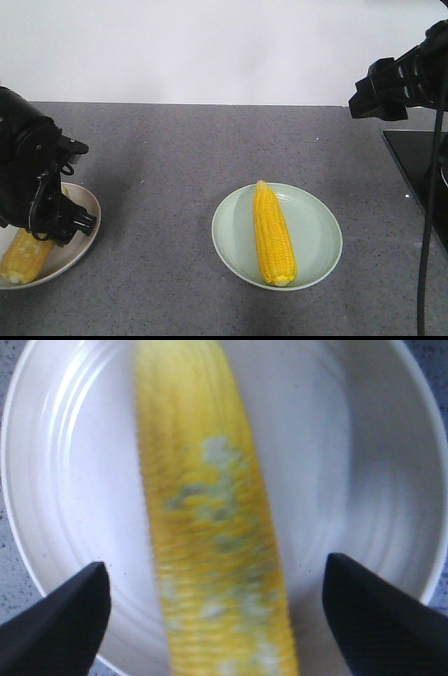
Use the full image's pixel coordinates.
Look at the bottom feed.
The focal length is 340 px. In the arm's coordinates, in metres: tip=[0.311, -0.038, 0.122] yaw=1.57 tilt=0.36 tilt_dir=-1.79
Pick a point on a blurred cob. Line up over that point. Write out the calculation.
Blurred cob: at (211, 480)
Spot straight below the gripper: (214, 580)
Gap right in the picture ≈ -0.002 m
Gap up in the picture ≈ 0.037 m
Picture right, in the arm's axes = (cos(yaw), sin(yaw)) = (cos(1.57), sin(1.57)) = (0.001, 1.000)
Picture up, in the arm's axes = (-sin(yaw), cos(yaw)) = (-1.000, 0.001)
Move = gap right × picture right + gap up × picture up = -0.002 × (0.001, 1.000) + 0.037 × (-1.000, 0.001) = (-0.037, -0.002) m
New position = tip + move = (0.311, -0.038) + (-0.037, -0.002) = (0.274, -0.040) m
Length of the move = √((-0.037)² + (-0.002)²) = 0.037 m
Lined up to begin with (within 0.02 m)? 0.037 ≥ 0.02, so no
